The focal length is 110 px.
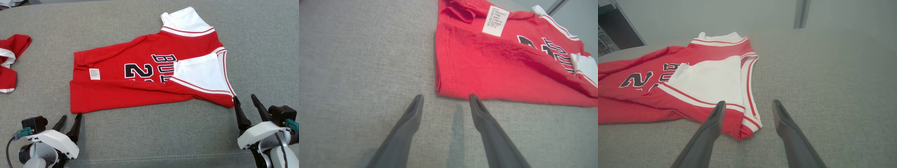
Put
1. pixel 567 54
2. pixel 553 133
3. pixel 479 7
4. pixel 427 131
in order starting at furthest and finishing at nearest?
pixel 567 54
pixel 479 7
pixel 553 133
pixel 427 131

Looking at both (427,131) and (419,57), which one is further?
(419,57)

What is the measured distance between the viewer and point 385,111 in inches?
3.97

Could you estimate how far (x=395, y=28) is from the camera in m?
0.13

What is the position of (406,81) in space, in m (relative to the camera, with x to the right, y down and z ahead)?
(-0.042, -0.009, 0.115)

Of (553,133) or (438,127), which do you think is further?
(553,133)

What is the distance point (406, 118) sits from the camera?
0.08 meters

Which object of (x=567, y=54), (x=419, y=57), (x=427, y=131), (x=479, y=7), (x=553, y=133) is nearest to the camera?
(x=427, y=131)

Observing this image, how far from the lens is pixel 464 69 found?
0.13 m

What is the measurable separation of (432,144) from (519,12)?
0.954ft

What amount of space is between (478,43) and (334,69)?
15.7 cm

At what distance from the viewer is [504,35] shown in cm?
19.1

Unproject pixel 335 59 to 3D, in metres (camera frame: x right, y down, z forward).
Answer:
(-0.106, -0.028, 0.102)

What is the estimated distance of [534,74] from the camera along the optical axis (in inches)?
6.61

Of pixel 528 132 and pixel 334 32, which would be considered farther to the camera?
pixel 528 132

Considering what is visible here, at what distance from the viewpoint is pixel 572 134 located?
166mm

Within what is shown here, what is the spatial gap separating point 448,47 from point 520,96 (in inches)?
4.26

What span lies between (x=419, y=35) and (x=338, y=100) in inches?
4.15

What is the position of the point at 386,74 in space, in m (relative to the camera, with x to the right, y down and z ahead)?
(-0.060, -0.015, 0.111)

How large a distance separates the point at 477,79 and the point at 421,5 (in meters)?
0.14

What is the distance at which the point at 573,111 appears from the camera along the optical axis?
182 millimetres

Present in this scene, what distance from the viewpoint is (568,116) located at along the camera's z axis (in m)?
0.17

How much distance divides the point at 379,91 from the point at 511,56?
6.61 inches
